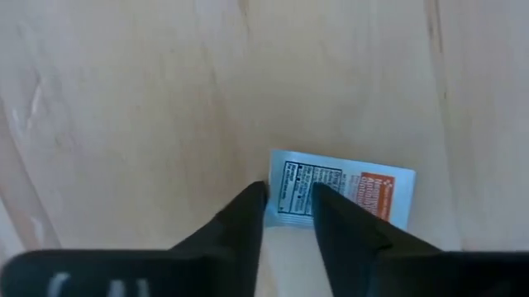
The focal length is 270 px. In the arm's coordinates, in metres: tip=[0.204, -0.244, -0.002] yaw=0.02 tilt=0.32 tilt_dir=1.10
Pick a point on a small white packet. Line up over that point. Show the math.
Small white packet: pixel (375, 185)
Going straight down, the gripper lands at: (291, 197)
Error right in the image ≈ 0.031 m
Error up in the image ≈ 0.006 m
Image right, in the arm's axes = (cos(yaw), sin(yaw)) = (cos(0.02), sin(0.02)) = (1.000, 0.020)
Image up, in the arm's axes = (-sin(yaw), cos(yaw)) = (-0.020, 1.000)
Move = error right · image right + error up · image up = 0.031 · (1.000, 0.020) + 0.006 · (-0.020, 1.000) = (0.031, 0.007) m
Target = tip + move = (0.204, -0.244) + (0.031, 0.007) = (0.235, -0.237) m
Length of the move = √(0.031² + 0.007²) = 0.032 m
Already lined up (within 0.02 m)? 0.032 ≥ 0.02, so no
